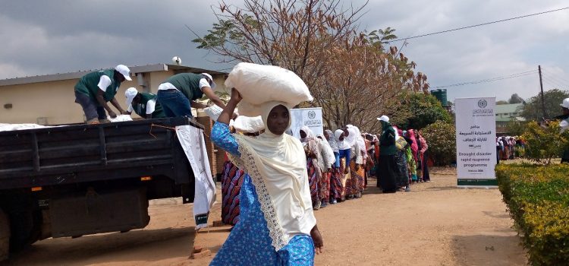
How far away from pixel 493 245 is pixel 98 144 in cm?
496

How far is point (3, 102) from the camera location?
59.9 ft

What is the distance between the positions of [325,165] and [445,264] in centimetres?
540

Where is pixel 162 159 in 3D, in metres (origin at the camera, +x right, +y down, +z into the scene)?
(-1.45, 0.32, 6.07)

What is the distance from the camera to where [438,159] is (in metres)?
21.1

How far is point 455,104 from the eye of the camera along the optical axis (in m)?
12.7

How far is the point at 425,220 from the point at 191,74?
4.46 m

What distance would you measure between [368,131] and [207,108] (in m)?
12.5

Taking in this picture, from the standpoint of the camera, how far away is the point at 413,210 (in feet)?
31.3

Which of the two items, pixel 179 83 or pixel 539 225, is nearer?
pixel 539 225

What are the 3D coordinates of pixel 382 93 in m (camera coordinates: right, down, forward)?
(3.01, -1.22, 15.60)

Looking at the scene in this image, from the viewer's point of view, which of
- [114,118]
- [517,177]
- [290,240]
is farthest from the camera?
[114,118]

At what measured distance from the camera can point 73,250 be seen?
25.6 feet

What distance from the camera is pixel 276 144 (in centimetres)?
338

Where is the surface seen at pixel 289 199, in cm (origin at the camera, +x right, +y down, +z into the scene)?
(3, 43, 332)

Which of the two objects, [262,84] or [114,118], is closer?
[262,84]

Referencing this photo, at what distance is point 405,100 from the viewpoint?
19938 millimetres

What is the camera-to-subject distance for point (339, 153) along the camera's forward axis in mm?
12023

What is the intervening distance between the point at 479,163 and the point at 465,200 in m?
2.33

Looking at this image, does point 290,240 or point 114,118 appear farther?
point 114,118

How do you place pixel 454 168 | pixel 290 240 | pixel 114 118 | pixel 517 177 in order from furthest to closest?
pixel 454 168, pixel 114 118, pixel 517 177, pixel 290 240

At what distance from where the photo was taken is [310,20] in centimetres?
1136

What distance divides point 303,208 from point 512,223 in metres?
5.46
